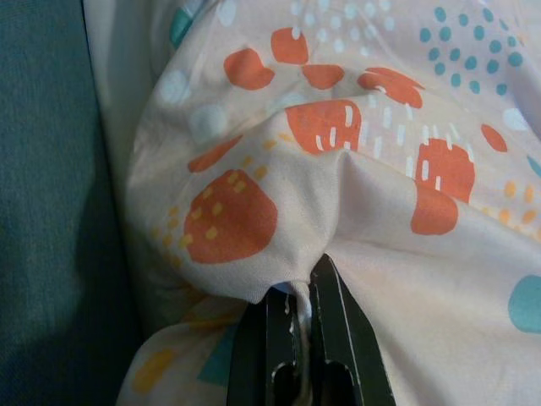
Q1. Are the camera and point <319, 316> separated by more than 10 cm?
A1. no

Q2. What distance separates point <193, 222> from the camera in cm?
A2. 9.0 cm

Q3. What distance separates point <408, 40> from the camera in cm?
A3. 18.4 cm

Q4. Who is nearer to the camera, point <475, 338> or point <194, 35>?
A4. point <475, 338>

Q5. In three-dimensional space, how far apart are point <143, 158> and point <47, 194> in cm?
A5. 4.5 cm

Q6. What depth would a depth sensor at the camera report for point <47, 194> in cm?
A6. 14.6 cm

Q7. Camera distance of point <143, 158> in cm?
A7. 14.2 cm

